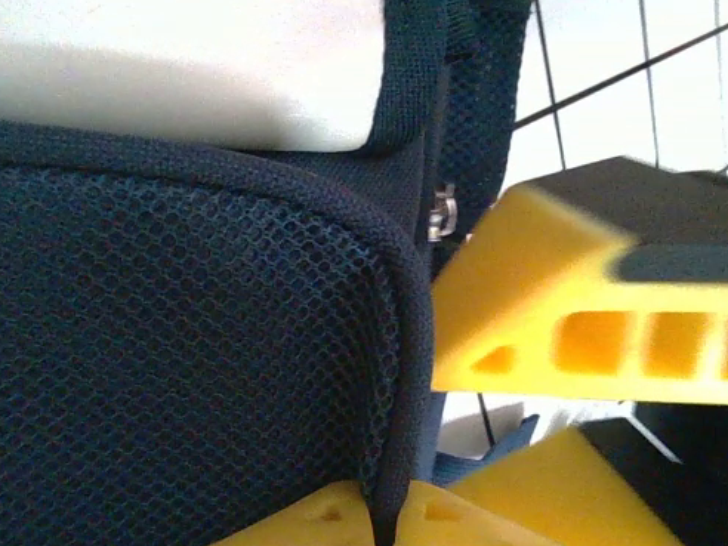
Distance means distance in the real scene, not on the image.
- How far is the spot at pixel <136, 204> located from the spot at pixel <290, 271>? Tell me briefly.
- 0.9 inches or so.
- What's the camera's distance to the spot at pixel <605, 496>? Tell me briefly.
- Depth: 5.0 inches.
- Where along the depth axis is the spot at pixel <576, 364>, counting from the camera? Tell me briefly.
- Maybe 3.5 inches.
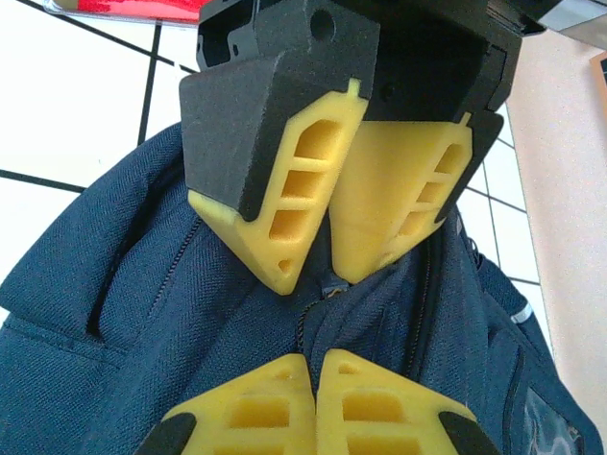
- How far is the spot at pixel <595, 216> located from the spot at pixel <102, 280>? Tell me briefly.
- 22.7 inches or so.
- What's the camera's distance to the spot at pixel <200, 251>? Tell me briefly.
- Depth: 4.8 inches.
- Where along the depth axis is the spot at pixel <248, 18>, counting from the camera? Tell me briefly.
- Maybe 4.0 inches.
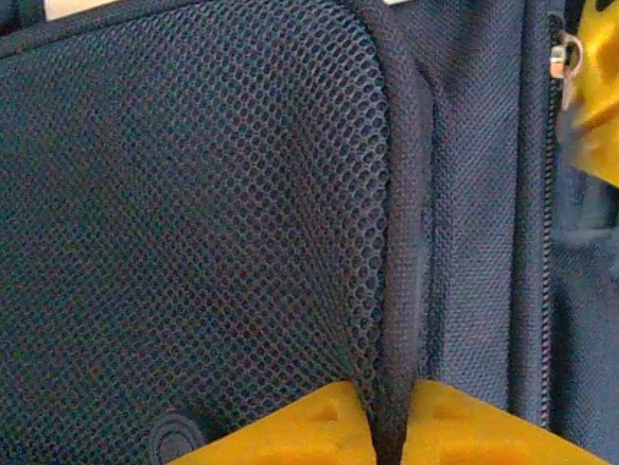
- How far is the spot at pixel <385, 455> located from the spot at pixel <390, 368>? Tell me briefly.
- 0.5 inches or so.
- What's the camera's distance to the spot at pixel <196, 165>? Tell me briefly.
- Depth: 4.0 inches.
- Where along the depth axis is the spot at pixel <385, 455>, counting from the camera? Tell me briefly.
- Maybe 2.9 inches.
